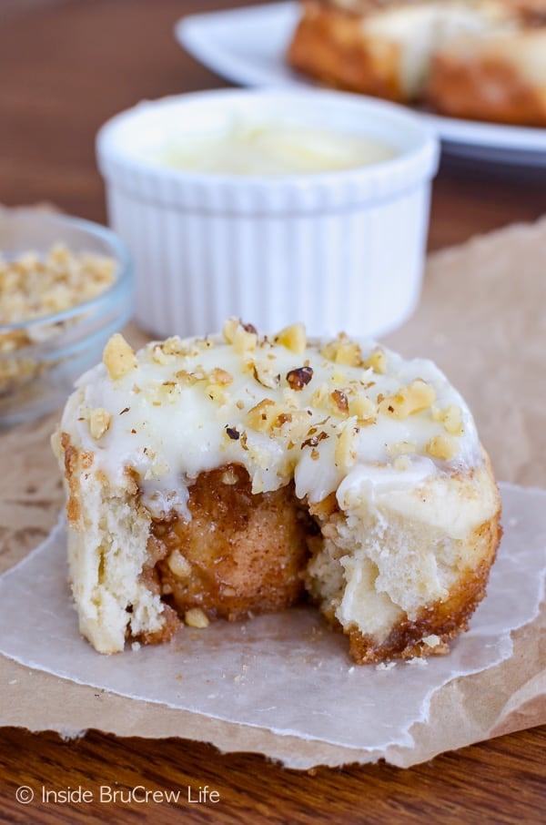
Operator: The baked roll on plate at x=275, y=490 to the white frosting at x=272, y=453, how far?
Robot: 0.9 cm
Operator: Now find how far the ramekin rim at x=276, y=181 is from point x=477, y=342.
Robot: 7.2 cm
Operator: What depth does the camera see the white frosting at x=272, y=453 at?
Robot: 29.9 cm
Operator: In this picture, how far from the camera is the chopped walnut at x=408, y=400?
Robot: 30.4 cm
